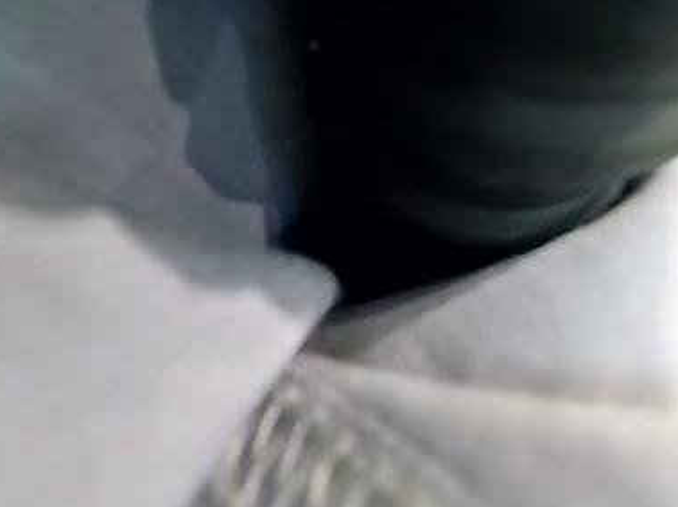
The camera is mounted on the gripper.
**Has point [158, 17] got more than 210 mm of space between it and the camera? Answer yes or no.**
no

**What's the distance to point [626, 468] from the camera position? Give it in millimetres. Number only.**
75

**Measure the straight-line distance from point [182, 353] to point [490, 425]. Give it in millimetres. Number only.**
46

**How far is point [147, 117] from where the picture was taken? Give it in millimetres. Number only.**
83

**Please report the distance between the lens and point [182, 353]. Give it in millimetres. Number only.**
87

**How far away from the viewer does point [223, 266] sit? Give it in millimetres. Number only.**
81

